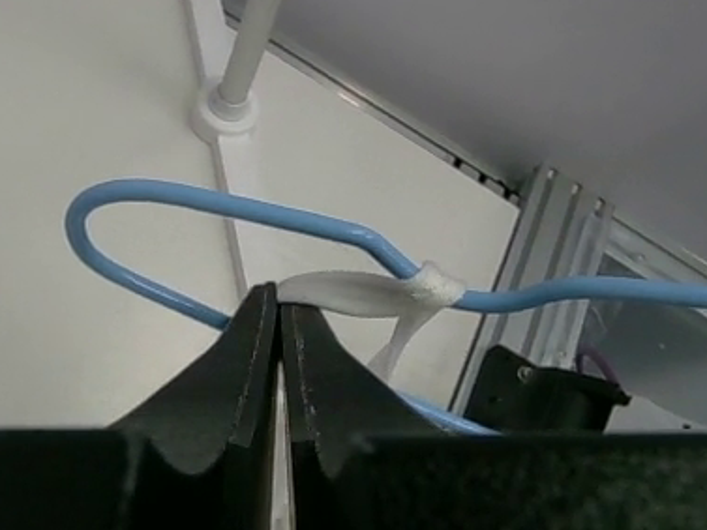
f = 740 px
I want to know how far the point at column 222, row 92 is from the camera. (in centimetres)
59.8 centimetres

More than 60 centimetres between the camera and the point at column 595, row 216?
yes

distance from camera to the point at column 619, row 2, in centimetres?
58.5 centimetres

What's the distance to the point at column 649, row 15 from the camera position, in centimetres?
58.4 centimetres

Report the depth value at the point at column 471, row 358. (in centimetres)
65.3 centimetres

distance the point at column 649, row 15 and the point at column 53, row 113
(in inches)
19.2 inches

